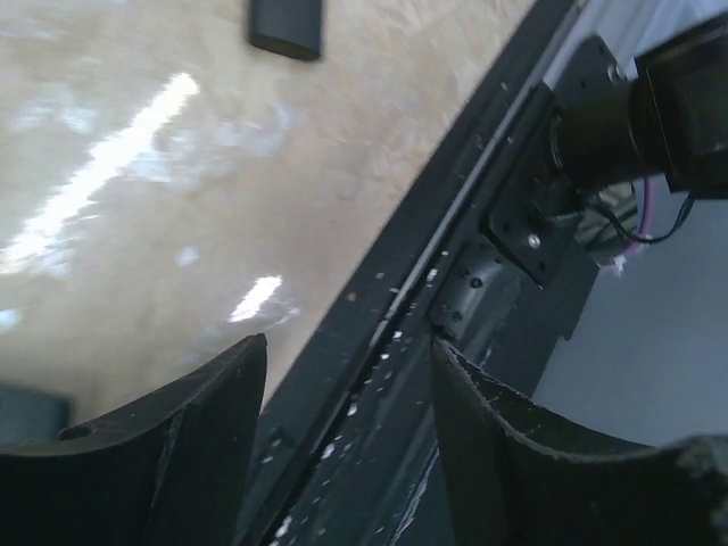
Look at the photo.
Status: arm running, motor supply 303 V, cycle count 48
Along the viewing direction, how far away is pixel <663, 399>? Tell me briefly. Around 372 millimetres.
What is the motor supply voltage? 303 V
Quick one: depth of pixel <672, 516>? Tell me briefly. About 38 millimetres from the camera.
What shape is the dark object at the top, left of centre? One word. Rectangular
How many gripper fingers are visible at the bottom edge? Two
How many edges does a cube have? Twelve
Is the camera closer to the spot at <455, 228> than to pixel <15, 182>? nope
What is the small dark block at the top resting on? It is on the shiny beige surface.
